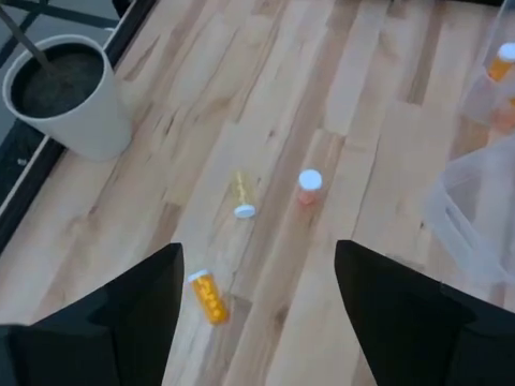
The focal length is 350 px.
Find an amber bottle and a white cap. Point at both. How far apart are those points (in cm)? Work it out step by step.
Amber bottle: at (208, 297), depth ≈ 42.7 cm
White cap: at (309, 188), depth ≈ 41.2 cm
Offset across the image ≈ 18.0 cm
Depth offset = 42.7 − 41.2 = 1.5 cm
Total distance = √(offset across the image² + depth offset²) = √(18.0² + 1.5²) = 18.1 cm
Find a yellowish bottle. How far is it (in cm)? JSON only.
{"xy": [244, 197], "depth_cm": 47.8}
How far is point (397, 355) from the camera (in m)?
0.074
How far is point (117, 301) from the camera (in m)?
0.067
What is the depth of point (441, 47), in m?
0.531
